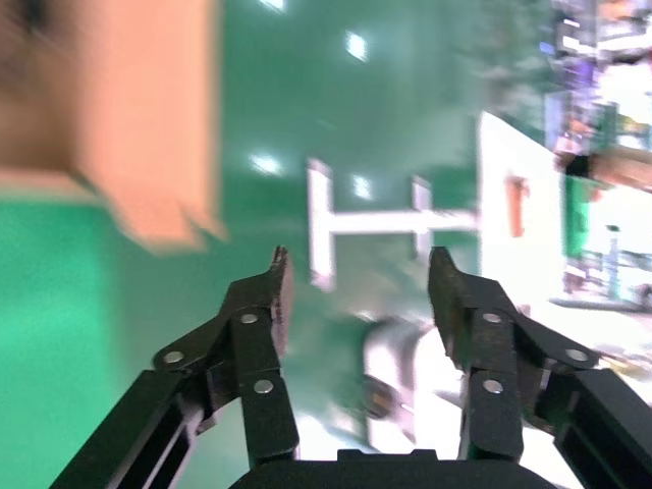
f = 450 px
which one closer to camera, point (x=263, y=166) or point (x=59, y=349)?
Point (x=59, y=349).
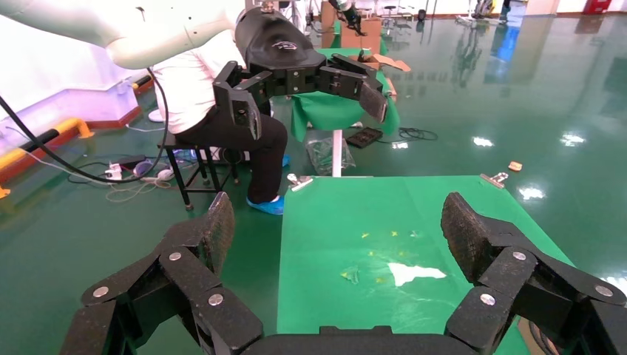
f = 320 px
which one closer to camera, point (x=49, y=127) or point (x=506, y=129)?
Point (x=49, y=127).
